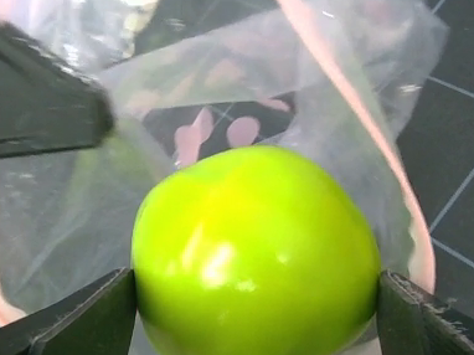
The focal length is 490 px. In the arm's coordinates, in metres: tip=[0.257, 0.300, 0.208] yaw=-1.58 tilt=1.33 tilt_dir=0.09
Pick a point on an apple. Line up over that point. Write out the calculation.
Apple: pixel (257, 257)
Where the gripper would land: (254, 285)
Offset right in the image ≈ 0.011 m
Offset up in the image ≈ -0.001 m
Image right, in the arm's axes = (cos(yaw), sin(yaw)) = (cos(-1.58), sin(-1.58)) = (-0.009, -1.000)
Image up, in the arm's axes = (-sin(yaw), cos(yaw)) = (1.000, -0.009)
Move = offset right * image right + offset up * image up = 0.011 * (-0.009, -1.000) + (-0.001) * (1.000, -0.009) = (-0.001, -0.011) m
Goal = tip + move = (0.257, 0.300) + (-0.001, -0.011) = (0.256, 0.289) m
Length of the move = sqrt((-0.001)^2 + (-0.011)^2) = 0.011 m
Already lined up (within 0.02 m)? 0.011 < 0.02, so yes
